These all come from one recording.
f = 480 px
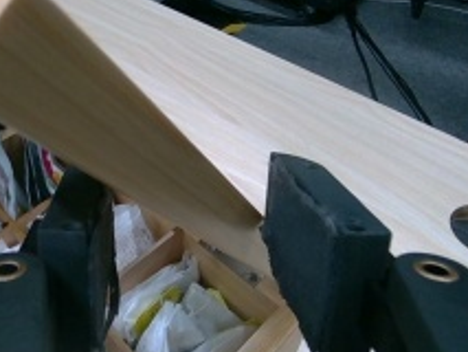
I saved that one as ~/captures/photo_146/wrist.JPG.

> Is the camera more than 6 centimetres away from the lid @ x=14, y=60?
No
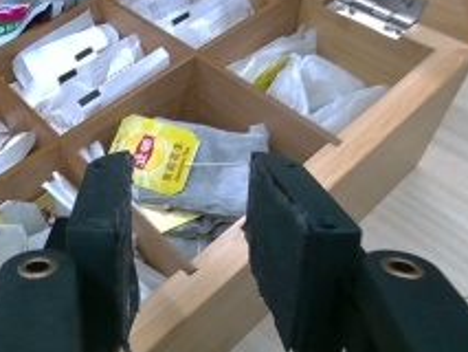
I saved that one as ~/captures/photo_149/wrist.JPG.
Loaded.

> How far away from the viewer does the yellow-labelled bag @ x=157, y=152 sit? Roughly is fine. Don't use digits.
Eighteen centimetres
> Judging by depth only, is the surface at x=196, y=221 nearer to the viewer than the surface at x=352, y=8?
Yes
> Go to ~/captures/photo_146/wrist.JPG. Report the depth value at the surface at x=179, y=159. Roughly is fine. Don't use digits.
Eight centimetres
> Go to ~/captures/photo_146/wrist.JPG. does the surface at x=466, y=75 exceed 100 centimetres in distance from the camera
Yes
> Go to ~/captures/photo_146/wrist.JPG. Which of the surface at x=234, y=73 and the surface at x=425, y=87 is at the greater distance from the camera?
The surface at x=425, y=87
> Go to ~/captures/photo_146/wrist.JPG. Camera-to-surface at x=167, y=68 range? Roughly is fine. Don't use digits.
Fifty centimetres
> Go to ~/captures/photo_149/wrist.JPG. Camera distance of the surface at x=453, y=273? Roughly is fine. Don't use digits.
Twenty-three centimetres
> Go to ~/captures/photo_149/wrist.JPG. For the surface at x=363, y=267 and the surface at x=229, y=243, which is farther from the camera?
The surface at x=229, y=243
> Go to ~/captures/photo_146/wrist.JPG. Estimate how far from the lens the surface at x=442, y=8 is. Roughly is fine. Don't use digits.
One hundred ninety-three centimetres
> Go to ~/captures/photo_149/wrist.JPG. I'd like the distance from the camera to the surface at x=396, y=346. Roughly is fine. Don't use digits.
Six centimetres
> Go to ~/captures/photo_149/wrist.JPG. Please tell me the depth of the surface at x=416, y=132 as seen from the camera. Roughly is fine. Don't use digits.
Twenty-two centimetres
